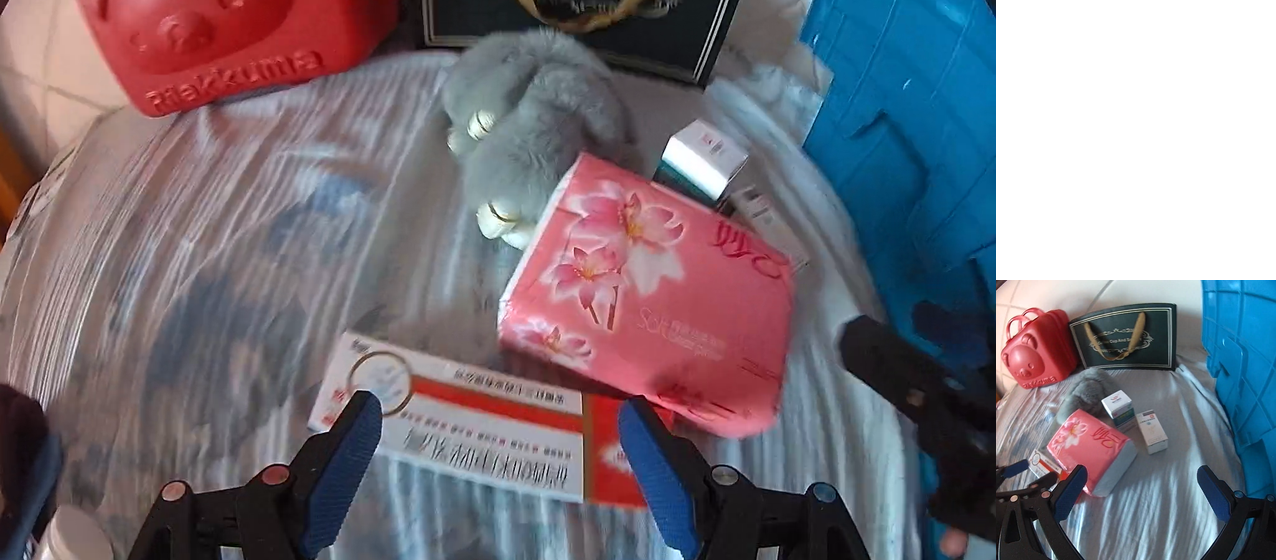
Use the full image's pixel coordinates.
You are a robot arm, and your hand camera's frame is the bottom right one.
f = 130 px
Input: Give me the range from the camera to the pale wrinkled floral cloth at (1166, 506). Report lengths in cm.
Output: 14.0 cm
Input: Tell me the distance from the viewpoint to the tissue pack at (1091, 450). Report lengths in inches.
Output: 6.0 in
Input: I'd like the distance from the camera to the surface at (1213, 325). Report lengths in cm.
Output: 12.9 cm
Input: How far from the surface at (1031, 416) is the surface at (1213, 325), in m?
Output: 0.459 m
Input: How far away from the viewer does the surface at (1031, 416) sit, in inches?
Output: 11.6 in
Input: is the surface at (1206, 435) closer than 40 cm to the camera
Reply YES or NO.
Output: YES
